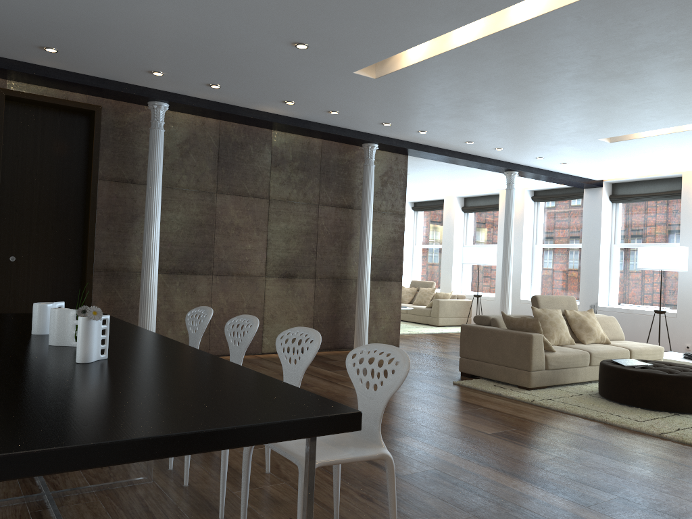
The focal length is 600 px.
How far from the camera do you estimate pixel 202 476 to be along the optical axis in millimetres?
3244

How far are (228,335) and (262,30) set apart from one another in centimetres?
244

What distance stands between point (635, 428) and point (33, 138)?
6417mm

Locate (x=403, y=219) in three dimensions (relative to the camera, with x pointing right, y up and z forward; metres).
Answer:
(0.86, 0.59, 9.01)

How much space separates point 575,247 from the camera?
11963 mm

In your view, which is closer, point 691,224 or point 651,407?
point 651,407

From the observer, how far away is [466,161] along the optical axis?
9.28m

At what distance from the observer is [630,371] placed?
18.0 feet

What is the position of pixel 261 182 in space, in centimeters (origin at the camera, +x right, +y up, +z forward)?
(-108, 99, 767)

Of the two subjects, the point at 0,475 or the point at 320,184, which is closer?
the point at 0,475

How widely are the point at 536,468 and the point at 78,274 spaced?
207 inches

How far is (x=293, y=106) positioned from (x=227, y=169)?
1187 mm

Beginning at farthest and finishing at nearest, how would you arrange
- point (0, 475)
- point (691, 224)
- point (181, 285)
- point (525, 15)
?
point (691, 224) → point (181, 285) → point (525, 15) → point (0, 475)

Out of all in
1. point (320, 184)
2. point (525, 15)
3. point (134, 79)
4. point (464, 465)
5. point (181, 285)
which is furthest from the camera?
point (320, 184)

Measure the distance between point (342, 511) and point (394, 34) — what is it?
3.48 metres

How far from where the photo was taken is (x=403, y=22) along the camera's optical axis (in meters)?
4.43

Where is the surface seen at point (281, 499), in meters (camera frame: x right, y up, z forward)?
(-0.32, -1.19, 2.99)

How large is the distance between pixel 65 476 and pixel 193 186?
4493 millimetres

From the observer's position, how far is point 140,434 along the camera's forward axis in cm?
148

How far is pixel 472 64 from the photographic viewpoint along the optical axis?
207 inches

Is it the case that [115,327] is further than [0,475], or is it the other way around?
[115,327]

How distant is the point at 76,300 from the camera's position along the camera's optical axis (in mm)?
6668

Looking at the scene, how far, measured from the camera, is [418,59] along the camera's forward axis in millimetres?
5256
